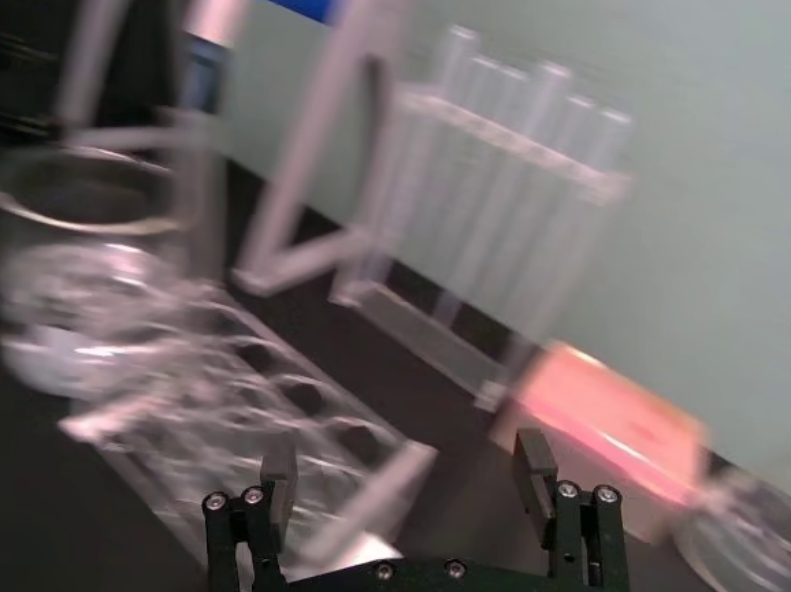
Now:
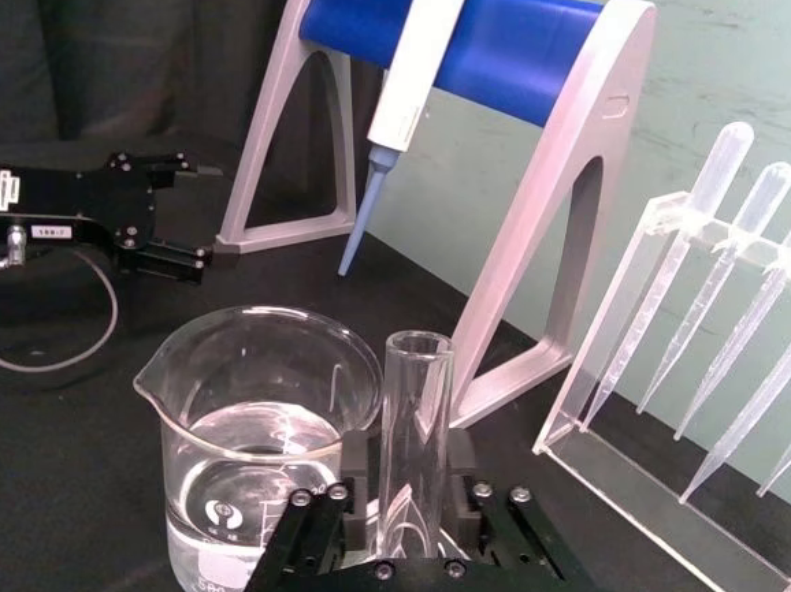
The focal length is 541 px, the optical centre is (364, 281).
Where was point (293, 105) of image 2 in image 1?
[137, 23]
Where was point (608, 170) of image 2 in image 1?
[387, 70]
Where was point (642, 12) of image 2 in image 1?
out of view
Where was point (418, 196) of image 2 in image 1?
[264, 124]
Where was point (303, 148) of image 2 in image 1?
[148, 69]
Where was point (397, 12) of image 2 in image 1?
out of view
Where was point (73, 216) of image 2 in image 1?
out of view
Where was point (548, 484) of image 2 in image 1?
[342, 321]
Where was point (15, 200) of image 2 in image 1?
out of view
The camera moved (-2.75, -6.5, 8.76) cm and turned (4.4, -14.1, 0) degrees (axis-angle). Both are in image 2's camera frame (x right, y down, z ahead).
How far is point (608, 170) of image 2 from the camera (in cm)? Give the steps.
Same point in image 1: (387, 70)
Lens distortion: small
Corrected for the turn = (387, 70) rotated by (-4.4, 14.1, 0) degrees = (522, 109)
Parallax in x = 522 - 608 = -86 px
Pixels from centre = 522 - 364 = 158 px
Depth = (focal length × move right - pixels from centre × move ahead) / parallax = (541 × (-2.75) - 158 × 8.76) / (-86) = (-1487.75 - 1384.08) / (-86) = -2871.83 / (-86) = 33.4 cm
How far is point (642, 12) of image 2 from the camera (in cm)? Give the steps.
Same point in image 1: out of view, so can't triangulate
Depth ≈ 26.9 cm
